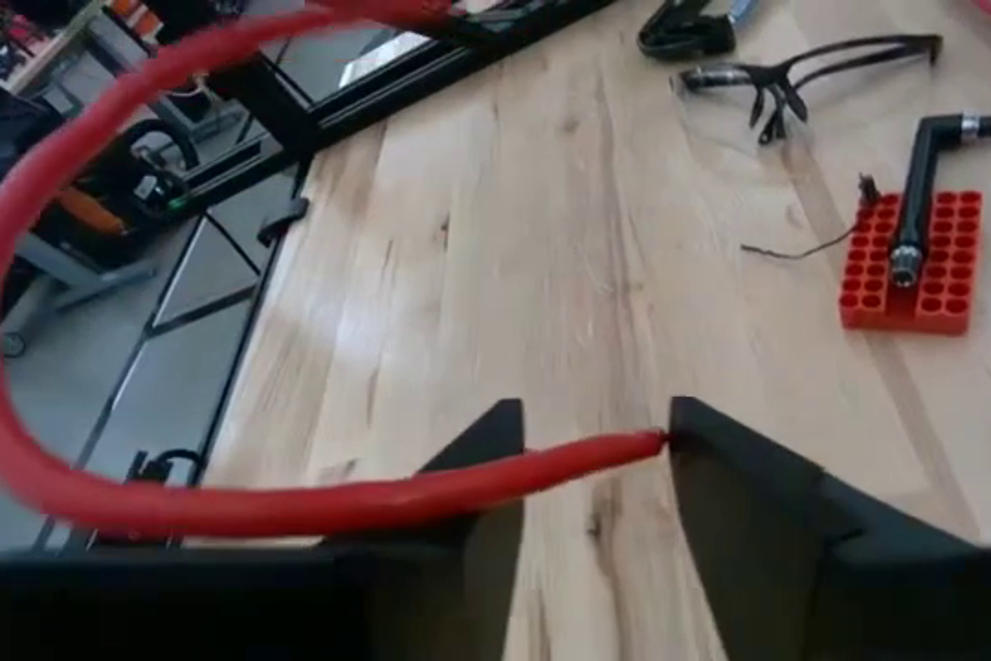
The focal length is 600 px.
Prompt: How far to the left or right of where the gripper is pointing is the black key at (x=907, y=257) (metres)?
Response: 0.135 m right, roughly.

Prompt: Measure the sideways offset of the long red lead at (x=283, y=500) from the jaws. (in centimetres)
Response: Approximately 3.9 cm left.

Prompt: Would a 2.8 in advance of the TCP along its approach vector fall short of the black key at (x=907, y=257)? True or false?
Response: True

